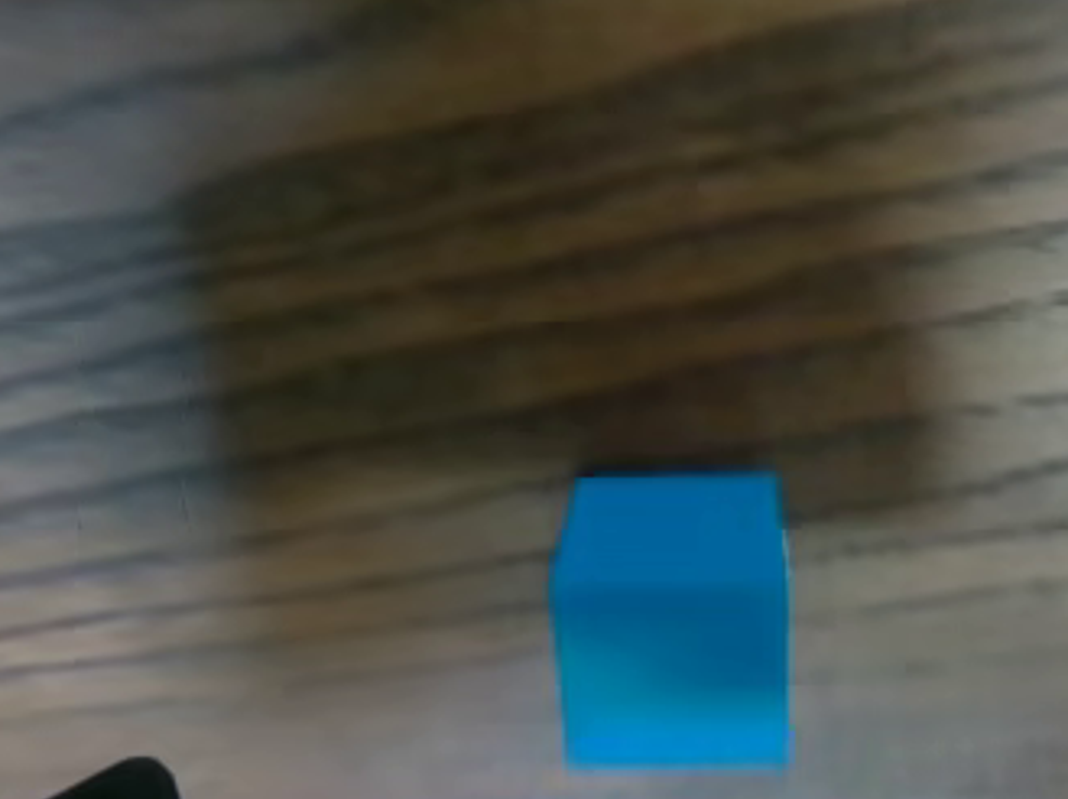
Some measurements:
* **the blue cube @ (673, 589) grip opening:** 2.5 cm.
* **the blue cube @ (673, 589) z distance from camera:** 11.5 cm.
